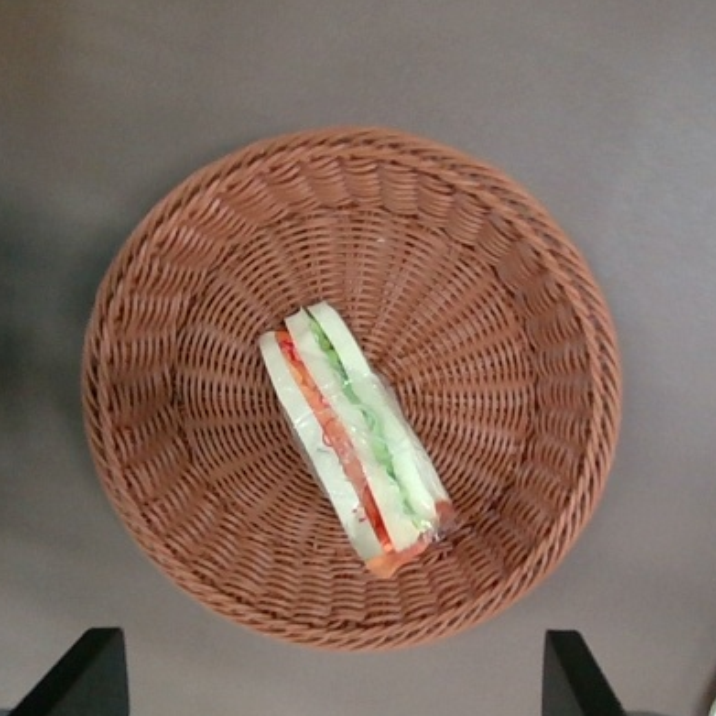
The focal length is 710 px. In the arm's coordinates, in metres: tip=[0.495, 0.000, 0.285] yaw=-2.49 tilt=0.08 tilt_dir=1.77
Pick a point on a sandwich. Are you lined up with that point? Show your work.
Sandwich: pixel (352, 433)
Going straight down, the gripper lands at: (379, 426)
Offset right in the image ≈ -0.013 m
Offset up in the image ≈ -0.002 m
Image right, in the arm's axes = (cos(yaw), sin(yaw)) = (cos(-2.49), sin(-2.49)) = (-0.795, -0.606)
Image up, in the arm's axes = (-sin(yaw), cos(yaw)) = (0.606, -0.795)
Move = offset right × image right + offset up × image up = -0.013 × (-0.795, -0.606) + (-0.002) × (0.606, -0.795) = (0.009, 0.009) m
Goal = tip + move = (0.495, 0.000) + (0.009, 0.009) = (0.504, 0.009) m
Length of the move = √(0.009² + 0.009²) = 0.013 m
Lined up (within 0.02 m)? 0.013 < 0.02, so yes
